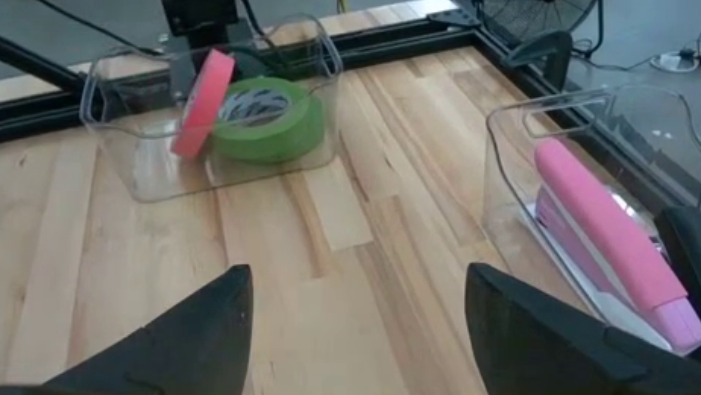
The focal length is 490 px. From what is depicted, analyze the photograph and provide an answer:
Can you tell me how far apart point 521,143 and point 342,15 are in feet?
1.53

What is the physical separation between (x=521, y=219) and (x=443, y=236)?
0.07 m

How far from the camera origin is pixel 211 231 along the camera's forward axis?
47.2cm

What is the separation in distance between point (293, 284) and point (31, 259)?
26.2 centimetres

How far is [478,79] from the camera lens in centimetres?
65.2

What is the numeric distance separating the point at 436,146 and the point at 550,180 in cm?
16.8

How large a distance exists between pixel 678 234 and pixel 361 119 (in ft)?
1.11

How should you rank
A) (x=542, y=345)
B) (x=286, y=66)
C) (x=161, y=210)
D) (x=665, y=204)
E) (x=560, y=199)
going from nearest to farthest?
(x=542, y=345) < (x=560, y=199) < (x=665, y=204) < (x=161, y=210) < (x=286, y=66)

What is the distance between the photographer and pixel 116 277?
0.43m

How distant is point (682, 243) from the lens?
381mm

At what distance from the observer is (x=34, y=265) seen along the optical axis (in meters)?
0.45

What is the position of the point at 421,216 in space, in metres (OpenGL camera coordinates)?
(0.067, -0.018, -0.477)

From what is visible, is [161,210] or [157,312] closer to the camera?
[157,312]

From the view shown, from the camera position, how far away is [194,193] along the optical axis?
0.51 m

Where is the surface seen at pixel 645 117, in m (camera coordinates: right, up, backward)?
(0.278, 0.075, -0.481)

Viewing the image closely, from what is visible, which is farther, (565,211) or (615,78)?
(615,78)

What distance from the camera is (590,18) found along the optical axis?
8.348ft

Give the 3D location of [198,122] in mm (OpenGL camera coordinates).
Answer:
(-153, 75, -481)

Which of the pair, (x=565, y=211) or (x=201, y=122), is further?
(x=201, y=122)

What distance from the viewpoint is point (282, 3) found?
3.00m

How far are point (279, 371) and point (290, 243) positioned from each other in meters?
0.13

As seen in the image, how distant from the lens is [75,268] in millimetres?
443

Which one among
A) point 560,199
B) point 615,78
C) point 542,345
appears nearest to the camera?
point 542,345
